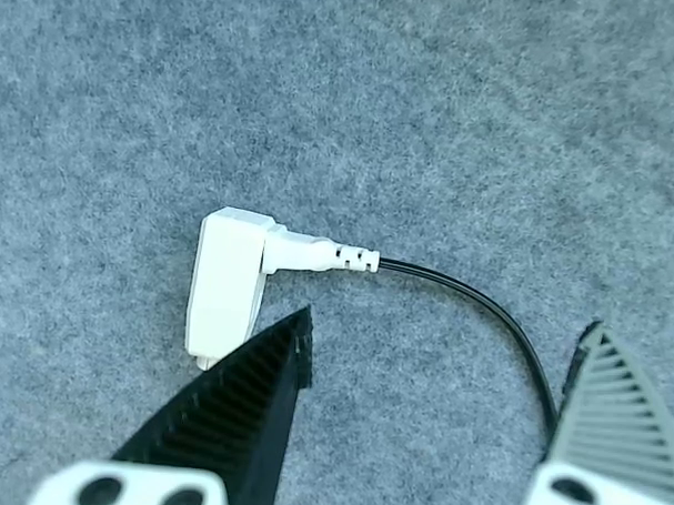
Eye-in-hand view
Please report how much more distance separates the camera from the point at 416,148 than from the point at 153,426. The distance from the camera to the point at 416,148 exceeds that to the point at 153,426 by 8.2cm.
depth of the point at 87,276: In this image, the depth of the point at 87,276 is roughly 19.2cm.
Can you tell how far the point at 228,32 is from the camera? The picture puts the point at 228,32 at a depth of 17.2cm.
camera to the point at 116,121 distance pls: The point at 116,121 has a depth from the camera of 18.2cm.
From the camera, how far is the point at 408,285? The point at 408,285 appears at a camera distance of 17.8cm.
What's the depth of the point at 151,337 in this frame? Along the camera's viewing axis, the point at 151,337 is 19.3cm out.
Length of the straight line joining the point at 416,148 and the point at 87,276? The real-world distance between the point at 416,148 and the point at 87,276 is approximately 13.2cm.
